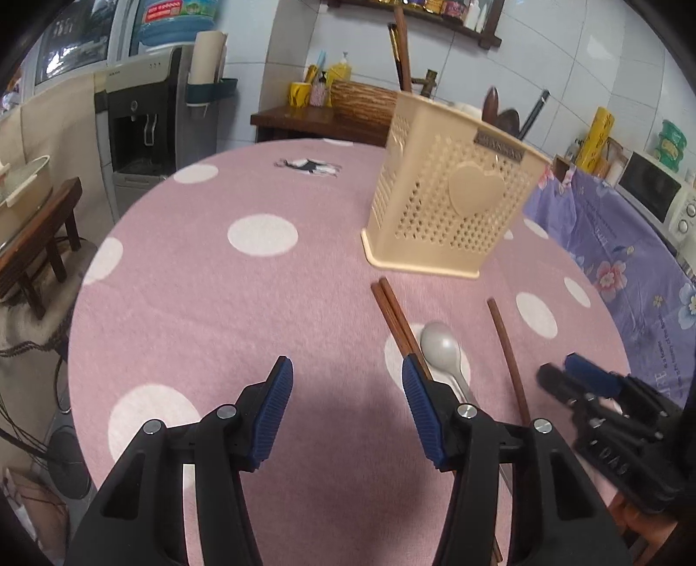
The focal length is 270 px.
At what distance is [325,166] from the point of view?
406 mm

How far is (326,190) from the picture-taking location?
34.1 centimetres

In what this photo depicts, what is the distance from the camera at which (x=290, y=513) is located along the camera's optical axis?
3.94 inches

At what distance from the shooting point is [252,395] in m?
0.09

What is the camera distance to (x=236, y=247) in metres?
0.23

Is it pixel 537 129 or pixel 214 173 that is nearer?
pixel 214 173

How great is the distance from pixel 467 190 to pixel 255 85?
847 millimetres

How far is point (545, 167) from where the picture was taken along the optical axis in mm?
170

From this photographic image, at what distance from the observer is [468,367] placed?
0.621ft

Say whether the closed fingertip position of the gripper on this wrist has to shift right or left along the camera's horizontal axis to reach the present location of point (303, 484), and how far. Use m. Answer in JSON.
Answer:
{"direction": "left", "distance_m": 0.024}

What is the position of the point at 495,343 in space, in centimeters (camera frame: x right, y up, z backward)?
(13.3, -4.7, -21.3)

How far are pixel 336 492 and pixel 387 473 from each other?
0.03m

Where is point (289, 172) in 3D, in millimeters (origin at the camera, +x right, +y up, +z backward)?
(-88, 178, -363)

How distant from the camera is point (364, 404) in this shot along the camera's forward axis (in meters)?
0.15

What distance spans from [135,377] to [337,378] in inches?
5.37

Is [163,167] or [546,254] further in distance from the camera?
[163,167]

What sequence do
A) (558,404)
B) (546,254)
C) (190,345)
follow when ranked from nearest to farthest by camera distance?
1. (190,345)
2. (558,404)
3. (546,254)

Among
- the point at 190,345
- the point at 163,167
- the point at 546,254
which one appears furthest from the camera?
the point at 163,167

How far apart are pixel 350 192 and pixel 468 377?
27.9cm

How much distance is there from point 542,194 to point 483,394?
0.80m

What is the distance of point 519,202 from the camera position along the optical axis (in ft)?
0.66

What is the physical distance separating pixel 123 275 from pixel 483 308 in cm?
34.2

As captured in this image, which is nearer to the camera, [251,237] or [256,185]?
[251,237]

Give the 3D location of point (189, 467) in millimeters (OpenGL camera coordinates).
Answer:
(-85, -94, -101)

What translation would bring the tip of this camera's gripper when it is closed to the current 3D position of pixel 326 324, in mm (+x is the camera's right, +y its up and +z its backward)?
(-16, 11, -61)

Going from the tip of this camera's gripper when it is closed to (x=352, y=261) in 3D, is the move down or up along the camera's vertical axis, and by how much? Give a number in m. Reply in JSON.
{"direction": "up", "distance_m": 0.063}

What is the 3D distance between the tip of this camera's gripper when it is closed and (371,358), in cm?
5.3
